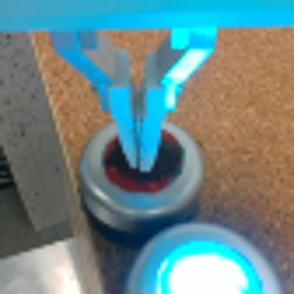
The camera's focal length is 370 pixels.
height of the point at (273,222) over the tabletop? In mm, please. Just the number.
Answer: 0
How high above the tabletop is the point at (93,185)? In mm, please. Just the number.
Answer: 35
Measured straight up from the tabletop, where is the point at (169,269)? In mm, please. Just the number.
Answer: 43
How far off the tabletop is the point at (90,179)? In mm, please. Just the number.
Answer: 35
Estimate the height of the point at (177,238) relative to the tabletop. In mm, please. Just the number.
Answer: 38
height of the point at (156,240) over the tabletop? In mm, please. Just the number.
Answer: 37
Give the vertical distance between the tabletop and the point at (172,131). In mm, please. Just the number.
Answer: 39
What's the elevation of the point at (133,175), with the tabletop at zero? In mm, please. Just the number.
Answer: 41
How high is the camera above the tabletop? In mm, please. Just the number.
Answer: 190
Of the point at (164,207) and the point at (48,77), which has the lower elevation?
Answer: point at (48,77)
